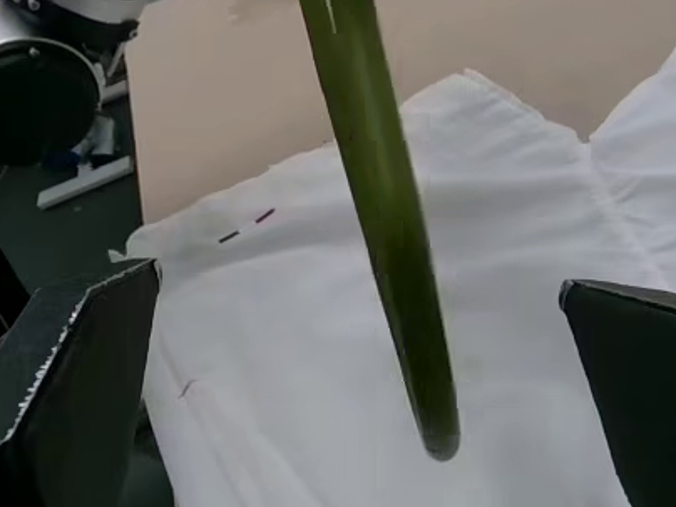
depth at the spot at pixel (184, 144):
446 mm
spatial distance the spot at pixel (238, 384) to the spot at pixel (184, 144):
207 mm
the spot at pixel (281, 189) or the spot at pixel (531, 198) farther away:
the spot at pixel (281, 189)
